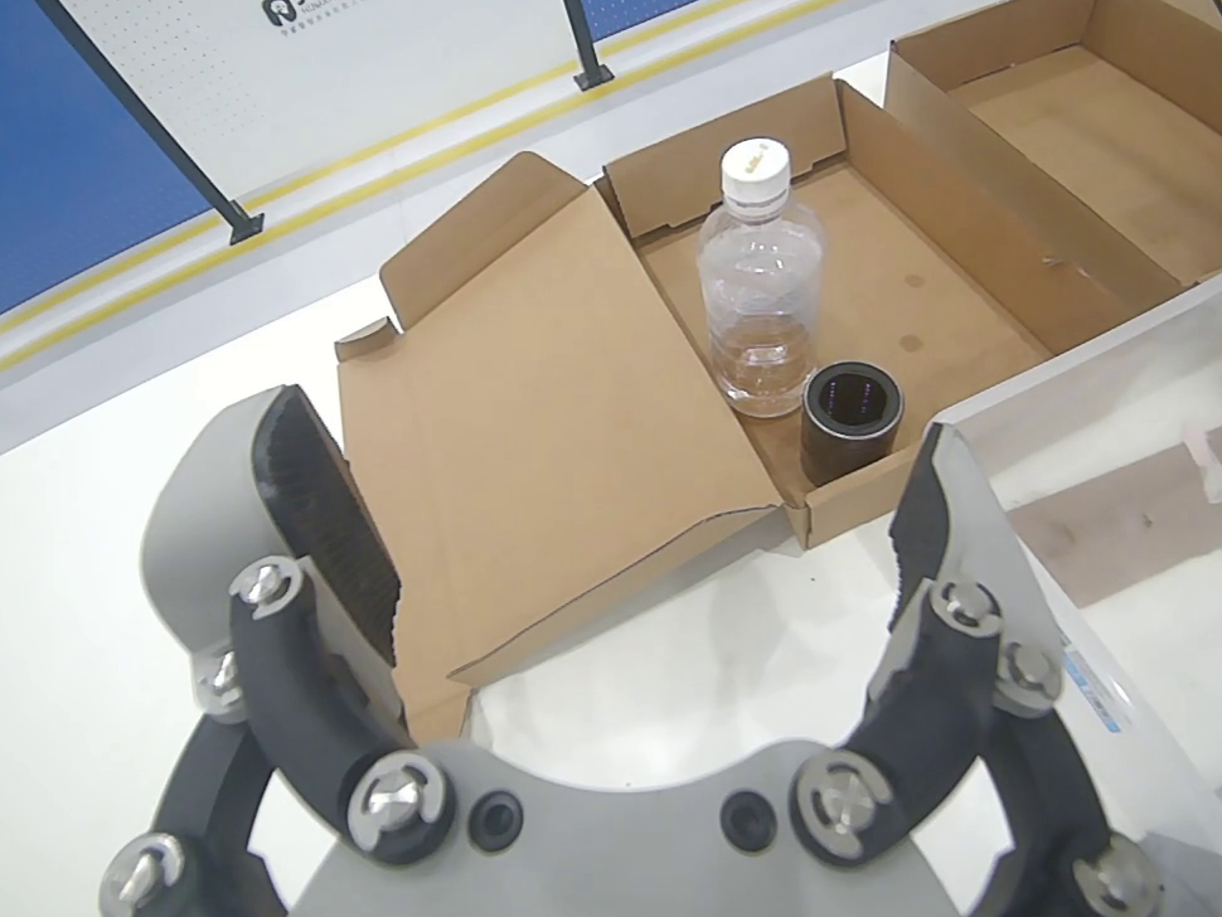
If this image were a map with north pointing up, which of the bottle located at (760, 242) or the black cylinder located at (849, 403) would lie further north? the bottle
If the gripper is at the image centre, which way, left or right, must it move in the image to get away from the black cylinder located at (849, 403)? left
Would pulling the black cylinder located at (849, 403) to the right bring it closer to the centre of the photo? no
